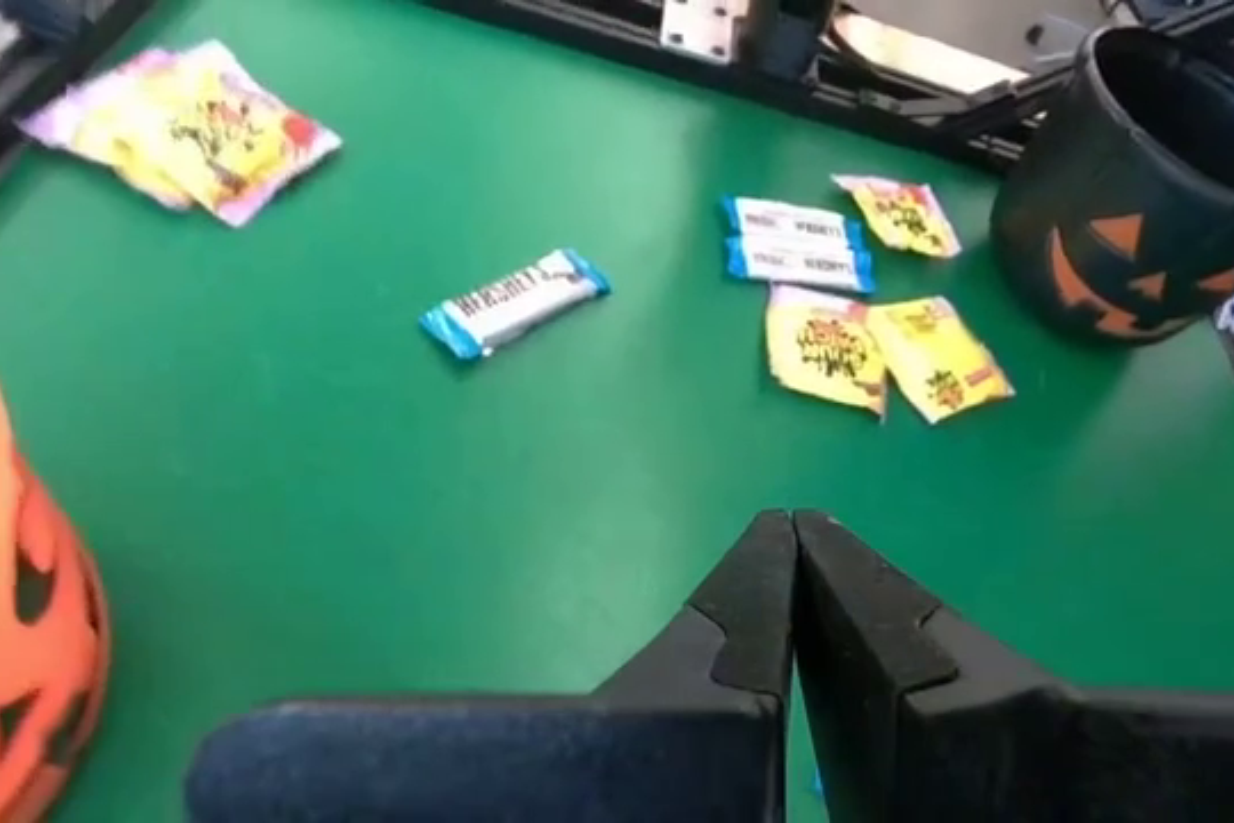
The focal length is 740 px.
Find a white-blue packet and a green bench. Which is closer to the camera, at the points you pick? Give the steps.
White-blue packet: at (515, 302), depth ≈ 35.8 cm
Green bench: at (337, 481), depth ≈ 29.6 cm
Comparison: 29.6 < 35.8
Closer to the camera: green bench
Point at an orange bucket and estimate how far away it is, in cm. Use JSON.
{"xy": [42, 641], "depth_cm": 17.5}
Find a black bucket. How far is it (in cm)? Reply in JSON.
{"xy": [1148, 204], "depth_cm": 38.2}
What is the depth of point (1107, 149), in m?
0.387
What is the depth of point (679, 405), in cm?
36.4
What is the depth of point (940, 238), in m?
0.483
